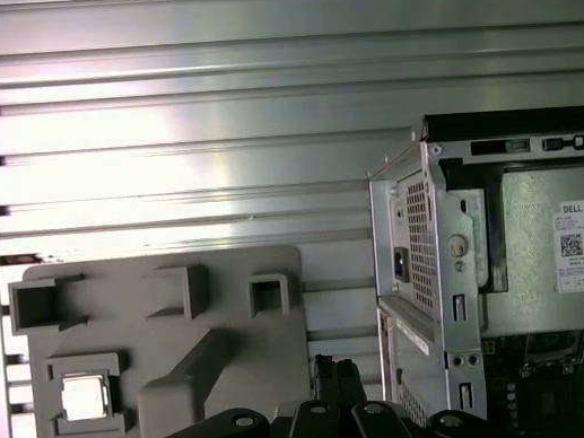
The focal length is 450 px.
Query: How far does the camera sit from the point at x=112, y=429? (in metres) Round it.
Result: I'd estimate 0.35 m.
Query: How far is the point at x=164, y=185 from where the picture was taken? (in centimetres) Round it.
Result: Roughly 37 cm.
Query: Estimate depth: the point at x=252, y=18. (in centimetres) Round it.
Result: Around 37 cm.
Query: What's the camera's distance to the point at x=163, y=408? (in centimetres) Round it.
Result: It's roughly 21 cm from the lens.
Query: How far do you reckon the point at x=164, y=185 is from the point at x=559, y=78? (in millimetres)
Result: It comes to 334 mm.
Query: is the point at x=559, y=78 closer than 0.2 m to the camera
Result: Nope
